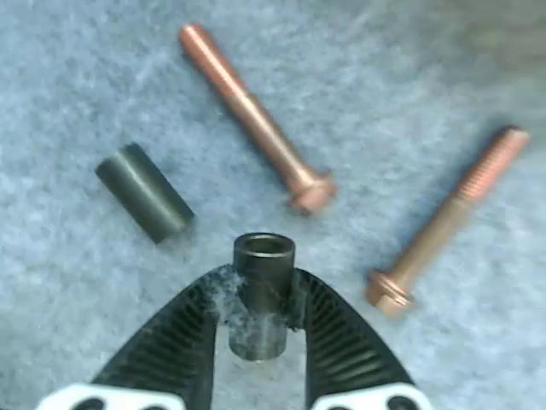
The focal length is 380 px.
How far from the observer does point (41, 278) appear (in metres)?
0.160

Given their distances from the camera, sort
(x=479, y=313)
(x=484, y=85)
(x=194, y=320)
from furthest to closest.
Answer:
(x=479, y=313) → (x=484, y=85) → (x=194, y=320)

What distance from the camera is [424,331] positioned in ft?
0.486

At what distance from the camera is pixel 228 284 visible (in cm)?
10.7

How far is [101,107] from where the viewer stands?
5.46 inches

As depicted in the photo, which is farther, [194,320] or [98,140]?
[98,140]

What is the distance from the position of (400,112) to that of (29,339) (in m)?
0.180

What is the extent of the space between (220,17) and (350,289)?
0.107 m

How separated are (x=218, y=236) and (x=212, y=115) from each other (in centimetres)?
4.5

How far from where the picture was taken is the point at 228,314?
107mm

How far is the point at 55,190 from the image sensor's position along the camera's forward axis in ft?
0.490

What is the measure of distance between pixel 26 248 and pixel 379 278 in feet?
0.461

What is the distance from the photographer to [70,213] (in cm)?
15.1

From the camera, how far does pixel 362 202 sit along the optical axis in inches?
5.44

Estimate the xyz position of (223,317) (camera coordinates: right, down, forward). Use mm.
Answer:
(-17, 31, 107)

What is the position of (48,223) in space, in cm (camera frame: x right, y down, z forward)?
(-9.3, 0.7, 15.3)

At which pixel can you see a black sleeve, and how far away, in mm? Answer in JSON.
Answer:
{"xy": [265, 255], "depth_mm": 101}
